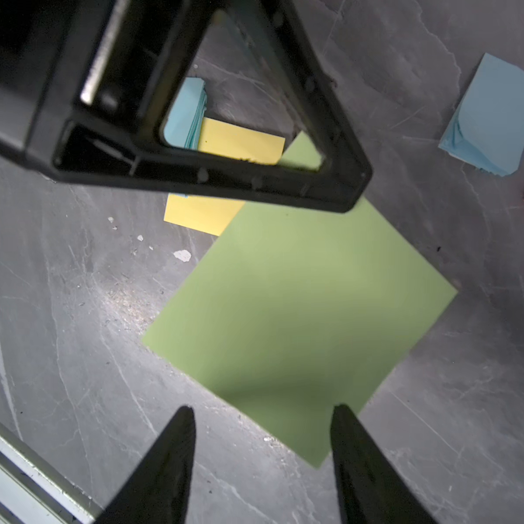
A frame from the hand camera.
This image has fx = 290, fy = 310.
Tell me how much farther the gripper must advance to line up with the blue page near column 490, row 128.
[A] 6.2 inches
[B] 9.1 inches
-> [A] 6.2 inches
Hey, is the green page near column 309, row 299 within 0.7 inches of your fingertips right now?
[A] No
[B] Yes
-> [A] No
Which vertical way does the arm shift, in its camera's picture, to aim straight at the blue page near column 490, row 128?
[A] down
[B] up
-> [B] up
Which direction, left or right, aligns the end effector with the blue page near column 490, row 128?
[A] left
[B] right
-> [B] right
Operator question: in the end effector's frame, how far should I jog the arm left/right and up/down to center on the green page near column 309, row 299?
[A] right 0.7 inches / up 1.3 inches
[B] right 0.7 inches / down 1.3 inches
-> [A] right 0.7 inches / up 1.3 inches
